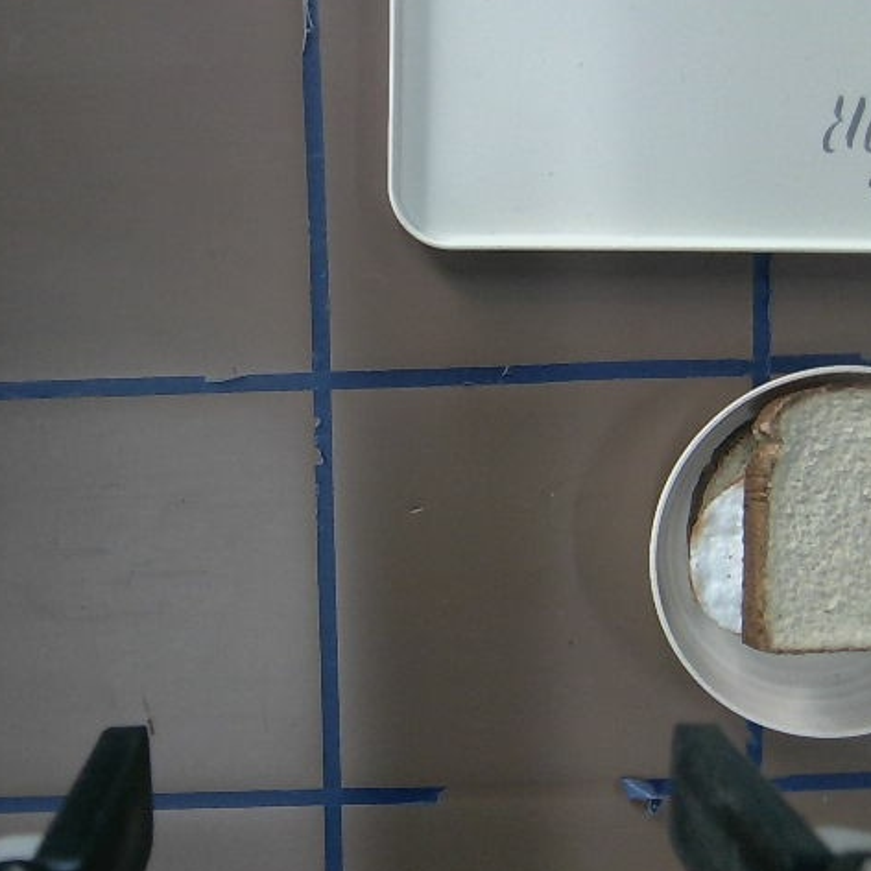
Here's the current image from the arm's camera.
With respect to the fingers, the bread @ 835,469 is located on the right.
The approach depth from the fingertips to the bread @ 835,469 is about 0.292 m.
